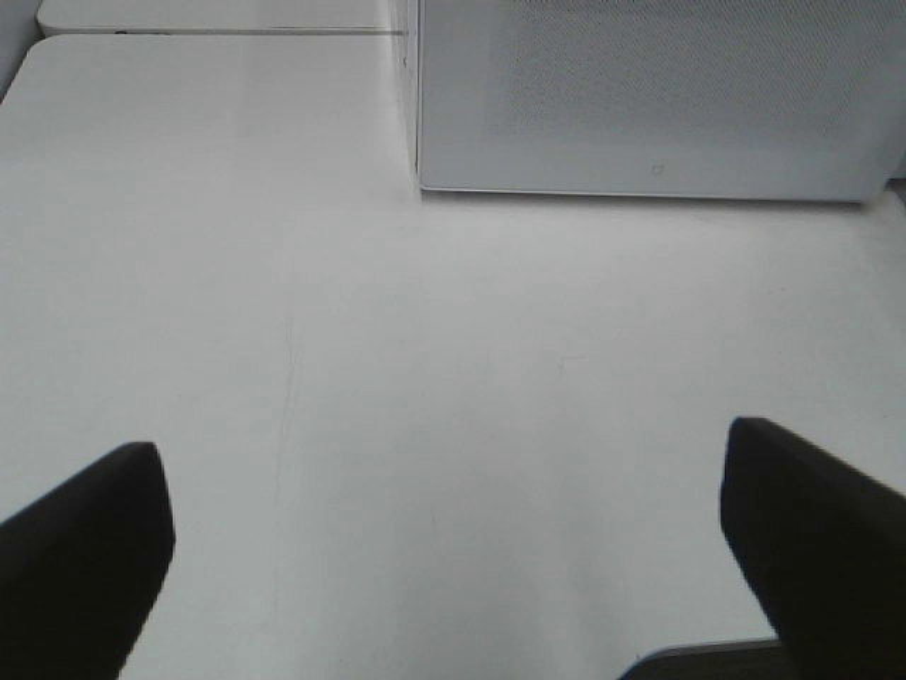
gripper lateral delta to the microwave @ (620, 98) (inches; use signs: + is right):
5
the microwave @ (620, 98) observed depth (inches):
19
